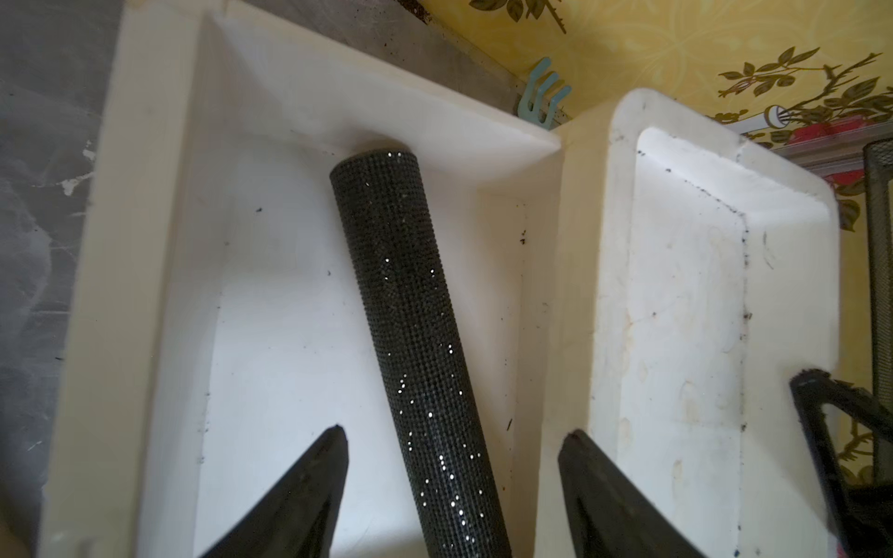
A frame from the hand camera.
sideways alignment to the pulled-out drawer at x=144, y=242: 2.7 inches to the left
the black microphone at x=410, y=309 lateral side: left
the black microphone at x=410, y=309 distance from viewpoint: 5.0 inches
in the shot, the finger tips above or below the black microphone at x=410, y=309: below
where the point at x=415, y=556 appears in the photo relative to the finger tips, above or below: below
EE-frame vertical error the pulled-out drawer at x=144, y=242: 2.4 inches up
